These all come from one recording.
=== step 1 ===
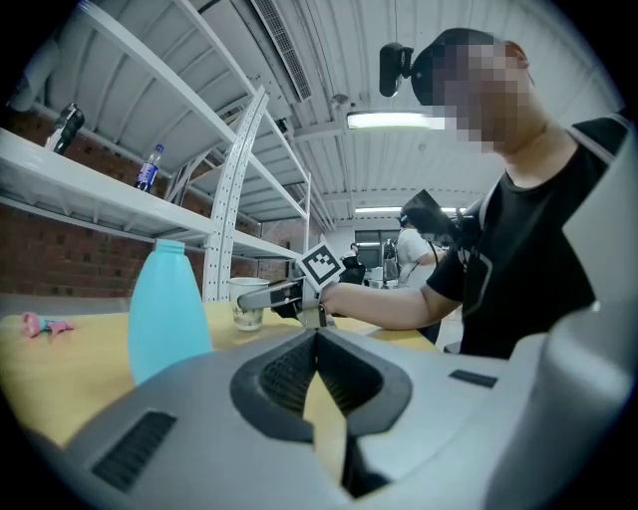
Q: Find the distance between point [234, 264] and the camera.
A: 1345mm
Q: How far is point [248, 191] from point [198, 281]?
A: 785mm
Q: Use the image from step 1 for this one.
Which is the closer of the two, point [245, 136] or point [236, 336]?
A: point [236, 336]
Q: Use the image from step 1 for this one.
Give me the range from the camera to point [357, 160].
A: 2337mm
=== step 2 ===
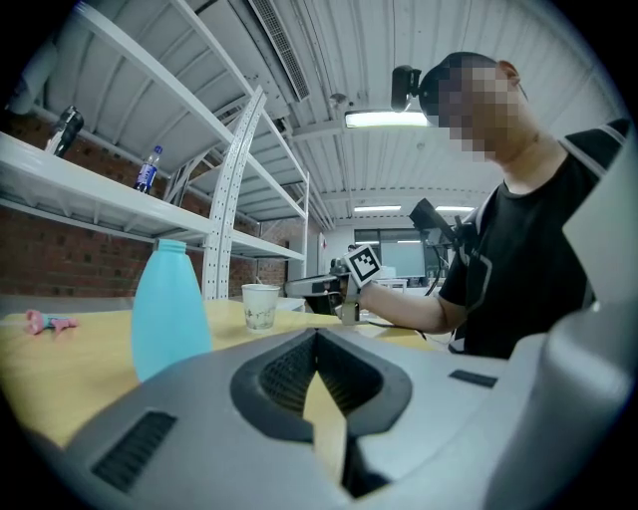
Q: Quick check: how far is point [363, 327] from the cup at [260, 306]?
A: 214mm
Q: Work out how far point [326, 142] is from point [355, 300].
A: 2547mm
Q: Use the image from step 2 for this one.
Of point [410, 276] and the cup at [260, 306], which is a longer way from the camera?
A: point [410, 276]
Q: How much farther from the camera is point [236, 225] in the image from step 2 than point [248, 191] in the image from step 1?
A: 398mm
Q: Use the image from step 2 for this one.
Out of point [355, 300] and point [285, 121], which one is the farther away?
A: point [285, 121]
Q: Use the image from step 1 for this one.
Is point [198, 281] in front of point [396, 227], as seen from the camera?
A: yes
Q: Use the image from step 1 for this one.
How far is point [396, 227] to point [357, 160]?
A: 2705mm
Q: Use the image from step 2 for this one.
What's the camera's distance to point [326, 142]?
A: 2025mm
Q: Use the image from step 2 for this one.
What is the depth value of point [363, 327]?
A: 296mm
